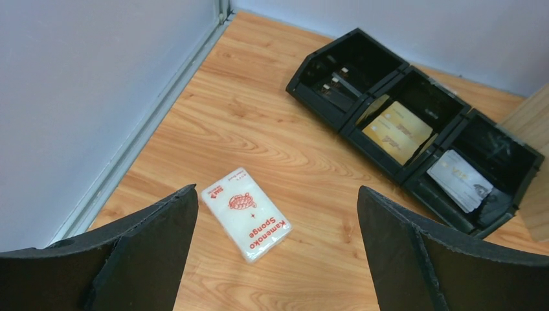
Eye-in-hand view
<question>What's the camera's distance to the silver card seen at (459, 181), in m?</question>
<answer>roughly 0.442 meters</answer>
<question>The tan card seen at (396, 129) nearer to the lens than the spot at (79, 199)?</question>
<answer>nope</answer>
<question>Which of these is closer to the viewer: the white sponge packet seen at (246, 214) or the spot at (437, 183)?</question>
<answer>the white sponge packet seen at (246, 214)</answer>
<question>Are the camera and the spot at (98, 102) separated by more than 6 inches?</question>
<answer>yep</answer>
